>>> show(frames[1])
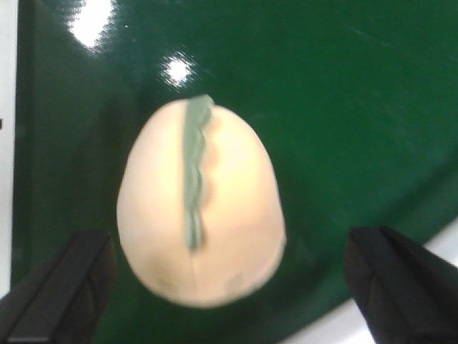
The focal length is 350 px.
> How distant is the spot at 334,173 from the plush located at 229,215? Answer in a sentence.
The distance from the plush located at 229,215 to the spot at 334,173 is 10.1 centimeters.
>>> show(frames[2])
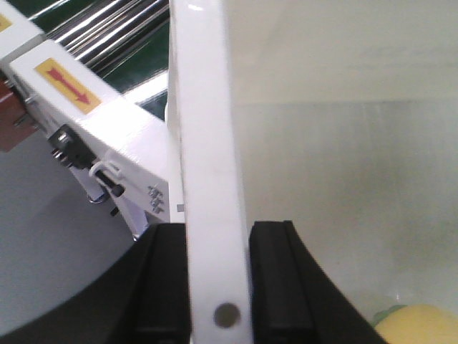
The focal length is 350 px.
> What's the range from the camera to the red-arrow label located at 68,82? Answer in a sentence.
The camera is separated from the red-arrow label located at 68,82 by 46.1 centimeters.
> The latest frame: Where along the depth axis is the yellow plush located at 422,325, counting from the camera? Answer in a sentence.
From the look of it, the yellow plush located at 422,325 is 25.6 centimeters from the camera.
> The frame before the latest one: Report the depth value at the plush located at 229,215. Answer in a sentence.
The distance between the lens and the plush located at 229,215 is 13.4 centimeters.
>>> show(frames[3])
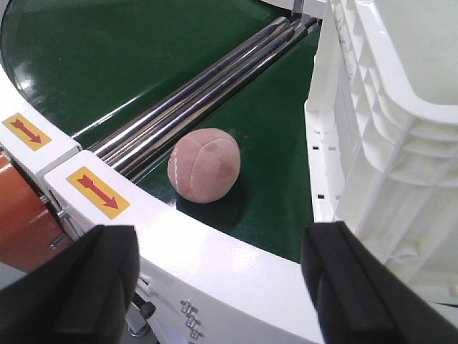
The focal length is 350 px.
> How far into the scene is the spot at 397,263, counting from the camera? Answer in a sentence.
Relative to the camera, the spot at 397,263 sits at a depth of 27.9 centimeters.
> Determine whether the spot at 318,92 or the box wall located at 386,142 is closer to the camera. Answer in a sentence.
Of the two, the spot at 318,92 and the box wall located at 386,142, the one nearest the camera is the box wall located at 386,142.
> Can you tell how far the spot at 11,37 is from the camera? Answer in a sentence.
The photo places the spot at 11,37 at a depth of 71.0 centimeters.
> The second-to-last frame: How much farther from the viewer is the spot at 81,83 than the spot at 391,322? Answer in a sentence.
From the viewpoint, the spot at 81,83 is farther than the spot at 391,322 by approximately 18.7 centimeters.
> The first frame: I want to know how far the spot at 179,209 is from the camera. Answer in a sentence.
The camera's distance to the spot at 179,209 comes out to 13.1 centimeters.
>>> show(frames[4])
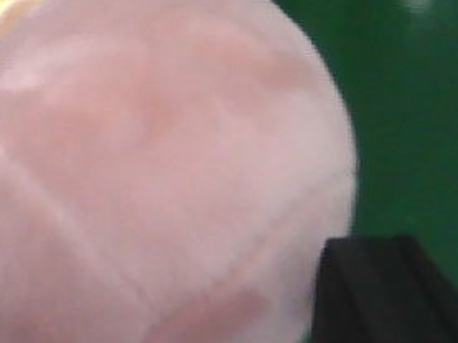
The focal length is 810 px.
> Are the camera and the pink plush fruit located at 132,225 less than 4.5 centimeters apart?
no
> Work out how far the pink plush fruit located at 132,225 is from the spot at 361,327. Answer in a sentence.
The segment joining the pink plush fruit located at 132,225 and the spot at 361,327 has a length of 3.2 centimeters.
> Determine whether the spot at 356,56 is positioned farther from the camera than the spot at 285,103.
yes
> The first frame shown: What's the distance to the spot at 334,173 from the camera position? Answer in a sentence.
The spot at 334,173 lies at roughly 21.2 centimeters from the camera.
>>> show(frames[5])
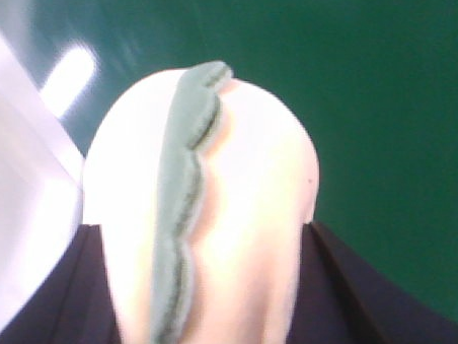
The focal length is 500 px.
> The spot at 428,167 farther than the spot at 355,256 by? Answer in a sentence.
Compared with the spot at 355,256, the spot at 428,167 is farther from the lens by 23.0 centimeters.
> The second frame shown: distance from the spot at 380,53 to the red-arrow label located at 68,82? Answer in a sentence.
The Euclidean distance from the spot at 380,53 to the red-arrow label located at 68,82 measures 36.9 centimeters.
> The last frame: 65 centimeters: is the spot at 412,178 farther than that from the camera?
no
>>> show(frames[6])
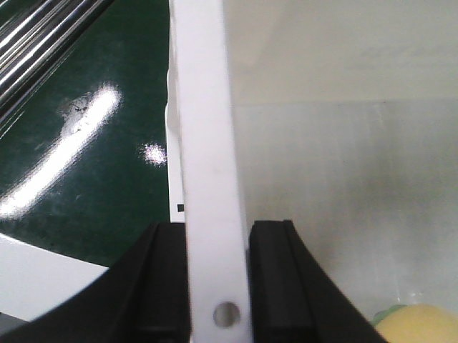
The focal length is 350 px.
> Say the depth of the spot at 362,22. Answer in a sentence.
In camera coordinates, the spot at 362,22 has a depth of 23.9 centimeters.
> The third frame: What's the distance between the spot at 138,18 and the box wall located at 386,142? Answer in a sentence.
The real-world distance between the spot at 138,18 and the box wall located at 386,142 is approximately 63.8 centimeters.
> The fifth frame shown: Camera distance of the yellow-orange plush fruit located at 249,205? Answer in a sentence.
The distance between the lens and the yellow-orange plush fruit located at 249,205 is 9.6 centimeters.
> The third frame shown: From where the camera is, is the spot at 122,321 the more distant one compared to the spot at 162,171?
no
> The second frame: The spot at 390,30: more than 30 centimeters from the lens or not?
no
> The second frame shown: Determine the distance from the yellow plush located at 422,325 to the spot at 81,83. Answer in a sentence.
The 3D distance between the yellow plush located at 422,325 and the spot at 81,83 comes to 43.8 centimeters.
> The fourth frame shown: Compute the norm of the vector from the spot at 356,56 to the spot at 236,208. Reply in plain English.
Straight-line distance, the spot at 356,56 to the spot at 236,208: 14.5 centimeters.
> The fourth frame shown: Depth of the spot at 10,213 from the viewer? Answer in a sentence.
The spot at 10,213 sits 11.1 centimeters from the camera.
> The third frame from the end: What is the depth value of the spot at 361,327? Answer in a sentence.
The depth of the spot at 361,327 is 9.8 centimeters.
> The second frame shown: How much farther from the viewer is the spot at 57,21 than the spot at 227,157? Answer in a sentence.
The depth gap between the spot at 227,157 and the farther spot at 57,21 is 42.8 centimeters.
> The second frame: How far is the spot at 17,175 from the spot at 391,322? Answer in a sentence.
Taking depth into account, the spot at 17,175 and the spot at 391,322 are 108.5 centimeters apart.
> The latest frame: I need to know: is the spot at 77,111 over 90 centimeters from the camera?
no
